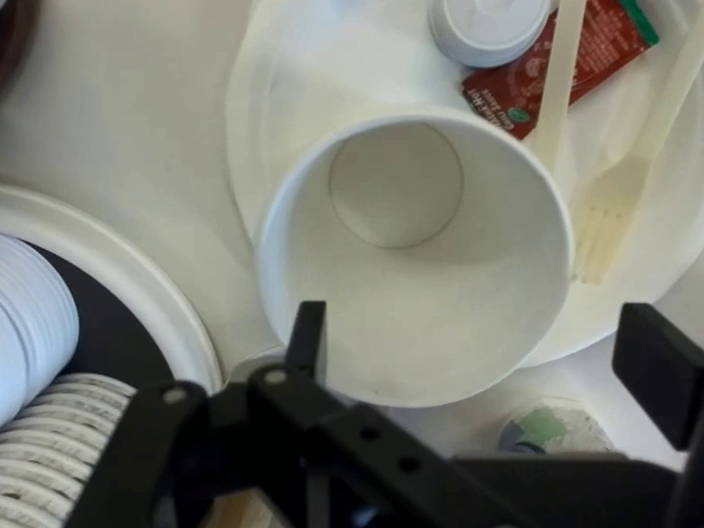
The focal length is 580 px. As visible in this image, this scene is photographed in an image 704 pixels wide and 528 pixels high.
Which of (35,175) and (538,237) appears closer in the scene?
(538,237)

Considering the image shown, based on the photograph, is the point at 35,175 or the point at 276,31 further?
the point at 35,175

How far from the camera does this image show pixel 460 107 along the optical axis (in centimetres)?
25.9

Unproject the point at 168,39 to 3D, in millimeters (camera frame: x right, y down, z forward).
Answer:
(-82, -100, 258)

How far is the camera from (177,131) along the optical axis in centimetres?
27.5

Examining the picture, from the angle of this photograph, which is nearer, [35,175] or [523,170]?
[523,170]

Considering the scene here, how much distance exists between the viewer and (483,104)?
0.831ft

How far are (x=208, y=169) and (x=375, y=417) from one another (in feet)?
0.693

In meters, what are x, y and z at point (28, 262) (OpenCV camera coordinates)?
(-0.152, -0.001, 0.273)

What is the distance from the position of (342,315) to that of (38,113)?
18.1 cm

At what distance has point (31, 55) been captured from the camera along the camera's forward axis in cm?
26.5

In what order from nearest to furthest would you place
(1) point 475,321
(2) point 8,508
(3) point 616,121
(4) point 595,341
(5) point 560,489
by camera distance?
1. (5) point 560,489
2. (1) point 475,321
3. (2) point 8,508
4. (3) point 616,121
5. (4) point 595,341

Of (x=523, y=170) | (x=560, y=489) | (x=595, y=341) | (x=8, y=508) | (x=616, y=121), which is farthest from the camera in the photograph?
(x=595, y=341)

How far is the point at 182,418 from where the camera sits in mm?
103

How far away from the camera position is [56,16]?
0.256 meters

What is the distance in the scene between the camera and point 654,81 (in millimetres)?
242

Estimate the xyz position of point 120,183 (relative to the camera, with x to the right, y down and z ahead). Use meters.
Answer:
(-0.115, -0.040, 0.287)

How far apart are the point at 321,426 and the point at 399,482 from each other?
18 mm

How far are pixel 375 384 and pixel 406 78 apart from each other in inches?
5.55

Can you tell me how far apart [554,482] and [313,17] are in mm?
206

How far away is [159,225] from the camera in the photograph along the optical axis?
0.295 metres

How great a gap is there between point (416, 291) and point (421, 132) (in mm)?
75

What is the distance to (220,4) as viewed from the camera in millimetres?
251
